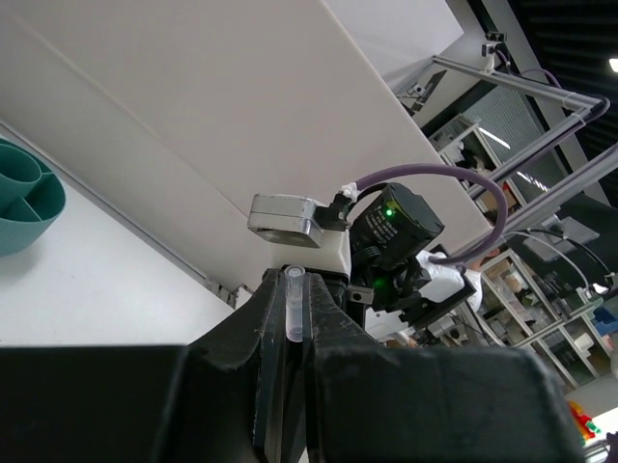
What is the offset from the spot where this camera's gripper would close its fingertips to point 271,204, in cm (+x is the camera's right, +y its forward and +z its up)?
(-1.9, 8.4, 3.7)

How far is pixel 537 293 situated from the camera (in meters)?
4.237

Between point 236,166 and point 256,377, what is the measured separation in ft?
2.481

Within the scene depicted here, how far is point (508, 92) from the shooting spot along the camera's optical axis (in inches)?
139.79

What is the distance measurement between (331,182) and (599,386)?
201.38 inches

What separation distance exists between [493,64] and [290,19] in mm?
1056

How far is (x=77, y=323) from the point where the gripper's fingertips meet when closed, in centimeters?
51.1

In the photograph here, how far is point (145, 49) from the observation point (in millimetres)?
665

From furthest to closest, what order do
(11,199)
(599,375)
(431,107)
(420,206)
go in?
(599,375) → (431,107) → (11,199) → (420,206)

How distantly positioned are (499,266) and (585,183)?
394.2cm

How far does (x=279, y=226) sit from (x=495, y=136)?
411.1 centimetres

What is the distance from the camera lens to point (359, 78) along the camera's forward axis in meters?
0.696

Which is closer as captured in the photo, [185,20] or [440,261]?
[440,261]

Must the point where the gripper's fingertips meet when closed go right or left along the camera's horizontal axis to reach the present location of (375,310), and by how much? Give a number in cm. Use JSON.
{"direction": "right", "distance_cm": 6.9}

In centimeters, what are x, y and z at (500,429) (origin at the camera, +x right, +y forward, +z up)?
(1.5, 3.0, -1.5)

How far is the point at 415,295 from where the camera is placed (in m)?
0.383

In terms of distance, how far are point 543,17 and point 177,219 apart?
3451 mm

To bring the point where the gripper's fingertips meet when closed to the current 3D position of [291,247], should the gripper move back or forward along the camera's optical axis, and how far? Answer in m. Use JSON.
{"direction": "forward", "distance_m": 0.112}

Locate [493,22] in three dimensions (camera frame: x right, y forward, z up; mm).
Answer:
(1567, 3214, 1845)

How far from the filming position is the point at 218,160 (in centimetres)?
77.4

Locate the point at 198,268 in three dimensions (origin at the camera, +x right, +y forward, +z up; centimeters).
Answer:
(-26.5, 88.3, -7.4)

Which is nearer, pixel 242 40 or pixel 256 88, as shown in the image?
pixel 242 40

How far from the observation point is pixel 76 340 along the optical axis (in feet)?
1.678

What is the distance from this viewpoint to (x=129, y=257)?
0.696m

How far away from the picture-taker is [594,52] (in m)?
2.679

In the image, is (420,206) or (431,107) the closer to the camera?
(420,206)

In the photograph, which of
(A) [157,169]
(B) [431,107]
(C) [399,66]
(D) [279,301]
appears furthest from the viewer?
(B) [431,107]
